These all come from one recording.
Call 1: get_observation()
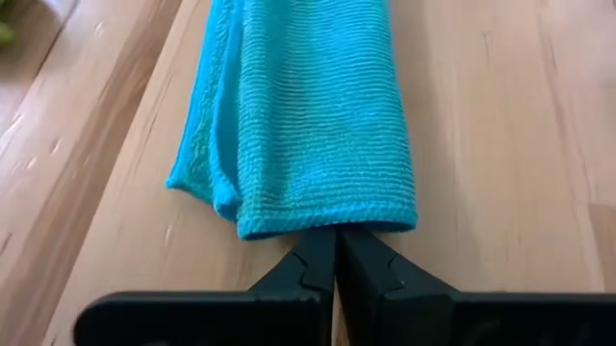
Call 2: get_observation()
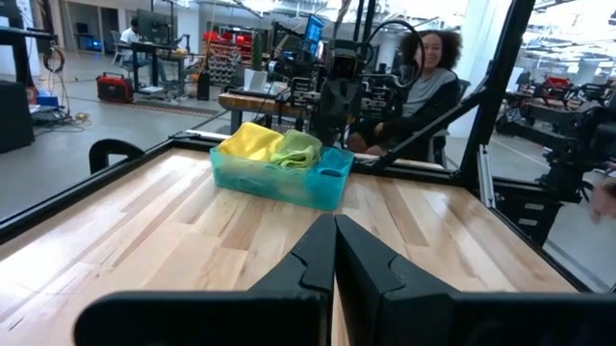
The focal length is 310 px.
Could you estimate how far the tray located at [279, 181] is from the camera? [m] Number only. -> 0.557
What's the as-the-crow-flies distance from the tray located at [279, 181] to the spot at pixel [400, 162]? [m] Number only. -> 0.392
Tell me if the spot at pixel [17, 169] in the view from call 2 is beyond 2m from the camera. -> Yes
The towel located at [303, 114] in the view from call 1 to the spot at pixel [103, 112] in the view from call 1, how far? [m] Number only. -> 0.073
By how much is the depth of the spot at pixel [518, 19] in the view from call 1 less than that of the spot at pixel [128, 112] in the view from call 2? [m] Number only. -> 4.388
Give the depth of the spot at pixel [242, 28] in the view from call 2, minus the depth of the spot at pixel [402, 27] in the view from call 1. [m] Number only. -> 4.334
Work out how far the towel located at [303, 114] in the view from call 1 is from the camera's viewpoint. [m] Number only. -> 0.101
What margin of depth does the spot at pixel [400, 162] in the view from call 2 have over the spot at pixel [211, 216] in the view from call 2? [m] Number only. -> 0.336
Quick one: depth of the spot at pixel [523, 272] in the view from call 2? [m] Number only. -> 0.444
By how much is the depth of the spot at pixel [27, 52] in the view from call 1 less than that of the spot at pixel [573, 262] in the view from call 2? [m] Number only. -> 2.188
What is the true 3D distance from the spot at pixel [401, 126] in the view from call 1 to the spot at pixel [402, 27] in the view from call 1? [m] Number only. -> 0.062
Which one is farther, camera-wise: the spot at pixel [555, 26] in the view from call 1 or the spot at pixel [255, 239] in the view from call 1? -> spot at pixel [555, 26] in the view from call 1
